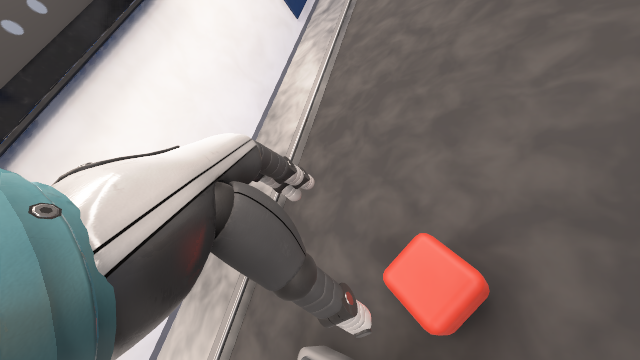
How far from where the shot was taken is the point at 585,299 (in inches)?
6.53

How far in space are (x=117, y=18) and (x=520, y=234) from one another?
2.38m

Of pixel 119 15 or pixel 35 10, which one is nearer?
pixel 35 10

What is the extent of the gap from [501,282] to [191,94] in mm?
2405

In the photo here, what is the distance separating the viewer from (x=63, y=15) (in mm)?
1370

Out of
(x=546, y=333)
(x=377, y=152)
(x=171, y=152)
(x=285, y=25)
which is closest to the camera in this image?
(x=171, y=152)

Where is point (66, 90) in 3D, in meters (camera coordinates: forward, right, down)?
(1.455, -1.620, -0.572)

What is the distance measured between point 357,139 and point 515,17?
265 mm

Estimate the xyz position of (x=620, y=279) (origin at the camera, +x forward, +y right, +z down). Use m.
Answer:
(0.161, 0.213, 0.070)

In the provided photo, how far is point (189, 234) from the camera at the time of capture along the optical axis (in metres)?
0.06

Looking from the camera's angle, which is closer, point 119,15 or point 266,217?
point 266,217

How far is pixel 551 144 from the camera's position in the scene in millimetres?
221

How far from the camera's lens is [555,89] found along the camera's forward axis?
0.24m

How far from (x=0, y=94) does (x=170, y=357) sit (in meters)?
1.78

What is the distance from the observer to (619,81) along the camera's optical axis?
8.35 inches

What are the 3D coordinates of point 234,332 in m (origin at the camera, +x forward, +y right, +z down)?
(0.362, -0.136, 0.243)

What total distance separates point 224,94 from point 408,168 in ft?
7.84

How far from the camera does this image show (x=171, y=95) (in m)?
1.91

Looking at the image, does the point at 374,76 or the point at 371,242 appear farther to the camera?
the point at 374,76

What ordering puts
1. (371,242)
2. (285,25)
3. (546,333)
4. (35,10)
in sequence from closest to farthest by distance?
1. (546,333)
2. (371,242)
3. (35,10)
4. (285,25)

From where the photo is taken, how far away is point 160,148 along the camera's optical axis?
6.035ft

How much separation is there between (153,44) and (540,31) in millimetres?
2399

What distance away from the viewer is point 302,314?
0.29m
